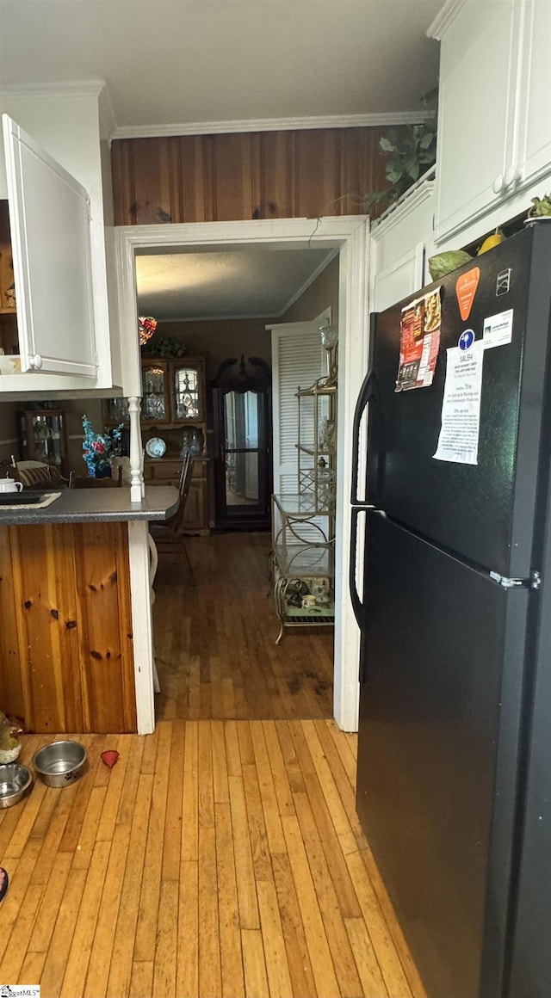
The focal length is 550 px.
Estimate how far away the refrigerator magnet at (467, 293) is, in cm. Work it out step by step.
Opposite edges: (476, 266), (462, 320)
True span ≈ 10.2 cm
Apparent span = √((476 − 462)² + (320 − 266)²) = 56 px
Depth = focal length × true span / apparent span = 550 × 10.2 / 56 = 100.2 cm
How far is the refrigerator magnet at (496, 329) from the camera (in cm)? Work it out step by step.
Opposite edges: (513, 309), (484, 349)
True span ≈ 7.9 cm
Apparent span = √((513 − 484)² + (349 − 309)²) = 49 px
Depth = focal length × true span / apparent span = 550 × 7.9 / 49 = 88.7 cm
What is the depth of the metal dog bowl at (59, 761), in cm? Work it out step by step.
Opposite edges: (32, 762), (87, 762)
True span ≈ 21.8 cm
Apparent span = 87 − 32 = 55 px
Depth = focal length × true span / apparent span = 550 × 21.8 / 55 = 218.0 cm
